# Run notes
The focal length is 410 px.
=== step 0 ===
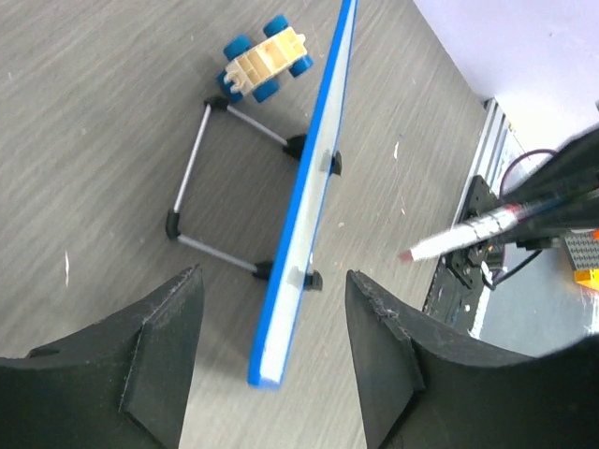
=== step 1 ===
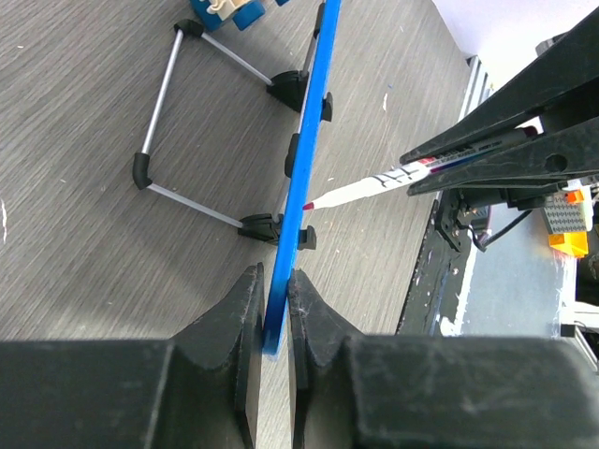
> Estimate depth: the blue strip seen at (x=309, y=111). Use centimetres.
The camera is separated from the blue strip seen at (x=309, y=111) by 15.2 cm.
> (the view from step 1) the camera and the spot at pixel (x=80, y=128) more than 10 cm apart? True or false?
True.
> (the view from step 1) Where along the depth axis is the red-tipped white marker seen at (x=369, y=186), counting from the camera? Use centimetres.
Along the camera's viewing axis, the red-tipped white marker seen at (x=369, y=186) is 21.6 cm out.
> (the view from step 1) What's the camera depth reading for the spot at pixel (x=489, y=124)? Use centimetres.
From the lens, the spot at pixel (x=489, y=124) is about 19.4 cm away.
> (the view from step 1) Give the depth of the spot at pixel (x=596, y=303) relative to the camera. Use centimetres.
The spot at pixel (x=596, y=303) appears at a camera distance of 318.7 cm.
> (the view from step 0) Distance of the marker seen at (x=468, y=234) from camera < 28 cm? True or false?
True.
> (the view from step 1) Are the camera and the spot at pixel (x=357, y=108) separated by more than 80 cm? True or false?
False.
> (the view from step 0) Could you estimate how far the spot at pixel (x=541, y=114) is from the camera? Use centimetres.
The z-distance from the camera to the spot at pixel (x=541, y=114) is 80.2 cm.
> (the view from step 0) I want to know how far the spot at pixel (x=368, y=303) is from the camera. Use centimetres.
The distance between the lens and the spot at pixel (x=368, y=303) is 10.8 cm.
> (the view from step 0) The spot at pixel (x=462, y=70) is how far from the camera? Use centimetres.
In camera coordinates, the spot at pixel (x=462, y=70) has a depth of 79.1 cm.
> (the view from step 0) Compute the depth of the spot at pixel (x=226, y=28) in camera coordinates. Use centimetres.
The camera sees the spot at pixel (x=226, y=28) at a depth of 43.2 cm.
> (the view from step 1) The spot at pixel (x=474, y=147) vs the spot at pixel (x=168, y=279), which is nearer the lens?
Between the spot at pixel (x=168, y=279) and the spot at pixel (x=474, y=147), the nearer to the camera turns out to be the spot at pixel (x=474, y=147).
